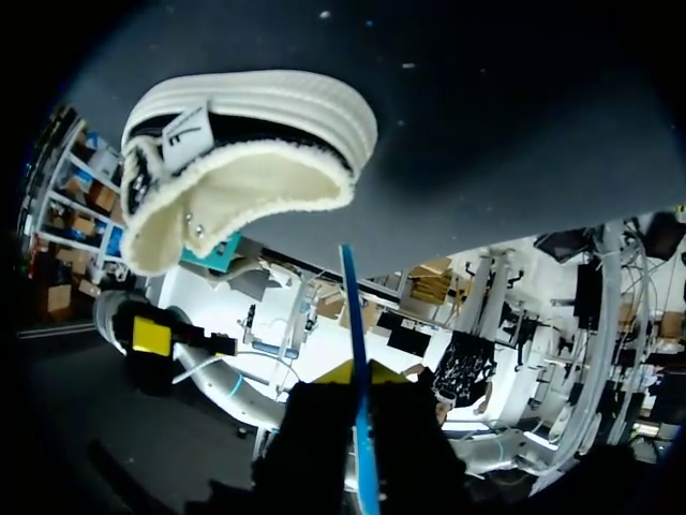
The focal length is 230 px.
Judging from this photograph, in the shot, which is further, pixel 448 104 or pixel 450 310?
pixel 450 310

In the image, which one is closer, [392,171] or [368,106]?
[368,106]

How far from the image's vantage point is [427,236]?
237mm

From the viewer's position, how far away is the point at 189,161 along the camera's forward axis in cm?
8.1

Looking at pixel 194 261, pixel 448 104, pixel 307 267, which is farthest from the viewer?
pixel 307 267

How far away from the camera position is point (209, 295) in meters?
3.035

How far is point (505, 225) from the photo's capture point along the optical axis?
0.151 metres

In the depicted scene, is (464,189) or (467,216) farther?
(467,216)

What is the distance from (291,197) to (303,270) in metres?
1.356

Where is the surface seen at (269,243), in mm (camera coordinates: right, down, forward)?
(-289, -102, 696)

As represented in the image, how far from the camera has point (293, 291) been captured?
314.3 centimetres

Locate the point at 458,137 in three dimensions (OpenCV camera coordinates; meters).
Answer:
(0.053, -0.072, 0.094)

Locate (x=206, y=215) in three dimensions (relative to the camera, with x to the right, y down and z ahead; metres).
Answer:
(-0.120, -0.047, 0.145)

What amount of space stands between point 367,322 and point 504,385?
10.266ft

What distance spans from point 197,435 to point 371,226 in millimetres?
4579

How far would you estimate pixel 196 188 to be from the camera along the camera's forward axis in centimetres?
13.8

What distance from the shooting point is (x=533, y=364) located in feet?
9.196

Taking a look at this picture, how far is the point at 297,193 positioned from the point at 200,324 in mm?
3934

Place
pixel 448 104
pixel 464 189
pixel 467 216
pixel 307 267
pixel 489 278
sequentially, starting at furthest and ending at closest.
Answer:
pixel 489 278
pixel 307 267
pixel 467 216
pixel 464 189
pixel 448 104

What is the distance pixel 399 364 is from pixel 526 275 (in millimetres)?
2255

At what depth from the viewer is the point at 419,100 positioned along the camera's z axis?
0.080m

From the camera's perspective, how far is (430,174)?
135 mm

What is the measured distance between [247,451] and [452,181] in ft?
14.167
